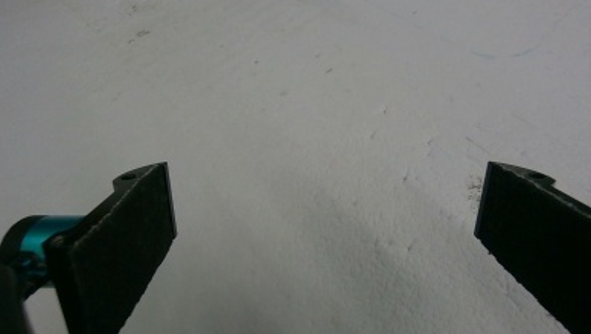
[request] Camera-to-white mat seen at (287, 133) range? I need it in cm. Round it. Use a full sentence.
[reply] Along the camera's viewing axis, the white mat seen at (287, 133) is 17cm out.
[request] Camera-to-point at (192, 237) range? I need it in cm. Round it. Use a full sentence.
[reply] Along the camera's viewing axis, the point at (192, 237) is 14cm out.
[request] Camera-to-point at (532, 66) range? I need it in cm. Round it. Use a full sentence.
[reply] Along the camera's viewing axis, the point at (532, 66) is 19cm out.
[request] Camera-to-point at (122, 273) range? I need it in cm. Round it. Use a full sentence.
[reply] Along the camera's viewing axis, the point at (122, 273) is 7cm out.
[request] Camera-to-point at (373, 173) range? I need it in cm. Round it. Use a full sentence.
[reply] Along the camera's viewing axis, the point at (373, 173) is 15cm out.
[request] Camera-to-point at (437, 72) range? I need it in cm. Round it. Use a full sentence.
[reply] Along the camera's viewing axis, the point at (437, 72) is 19cm out.
